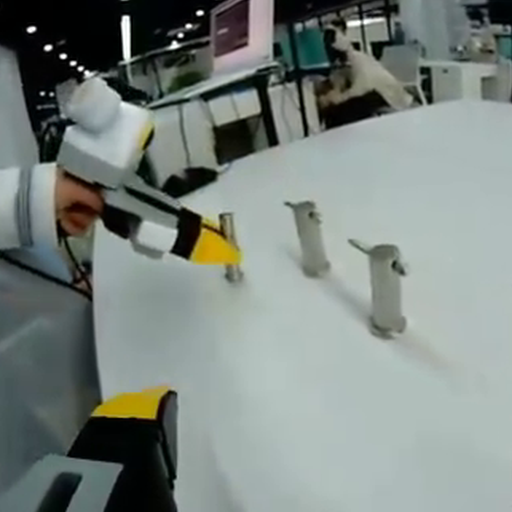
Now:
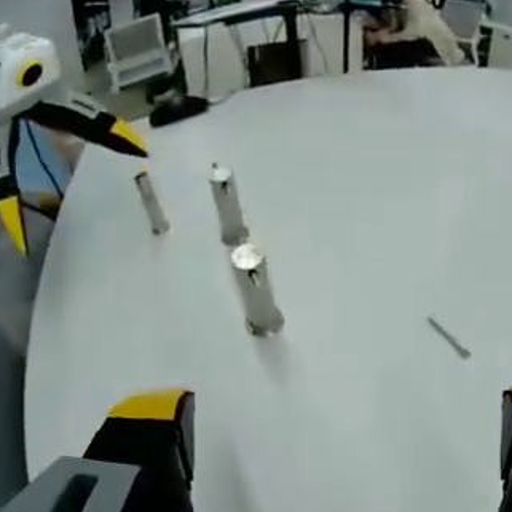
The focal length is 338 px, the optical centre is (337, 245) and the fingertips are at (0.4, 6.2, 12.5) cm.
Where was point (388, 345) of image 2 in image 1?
[497, 312]
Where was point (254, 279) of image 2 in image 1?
[398, 270]
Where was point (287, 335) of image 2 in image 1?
[418, 332]
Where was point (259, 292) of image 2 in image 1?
[394, 286]
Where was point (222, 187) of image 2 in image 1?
[308, 216]
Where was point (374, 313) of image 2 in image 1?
[472, 294]
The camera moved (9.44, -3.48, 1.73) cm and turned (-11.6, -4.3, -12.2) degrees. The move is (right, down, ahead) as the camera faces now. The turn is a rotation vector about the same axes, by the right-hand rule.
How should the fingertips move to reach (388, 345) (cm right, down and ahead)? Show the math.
Match in image 1: (497, 312)
Lens distortion: too large to triangulate
Depth ~ 21.0 cm
Right of the camera ~ 3.3 cm
Down from the camera ~ 6.5 cm
From the fingertips = (right, down, depth) - fingertips = (3.3, 6.5, 21.0) - (0.4, 6.2, 12.5) = (2.9, 0.3, 8.5) cm
Would the fingertips close on that exact spot? no
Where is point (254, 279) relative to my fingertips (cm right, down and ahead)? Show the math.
Match in image 1: (398, 270)
Lens distortion: small
Corrected for the turn = (398, 270) rotated by (11.6, 4.3, 12.2) degrees = (425, 217)
Parallax in x = 425 - 254 = 171 px
Pixels from centre = 425 - 337 = 88 px
Depth = (focal length * move right - pixels from centre * move ahead) / parallax = (338 * 9.44 - 88 * 1.73) / 171 = (3190.72 - 152.24) / 171 = 3038.48 / 171 = 17.8 cm
Right of the camera ~ -4.5 cm
Down from the camera ~ 1.9 cm
From the fingertips = (right, down, depth) - fingertips = (-4.5, 1.9, 17.8) - (0.4, 6.2, 12.5) = (-4.9, -4.3, 5.3) cm
Would the fingertips close on that exact spot? no
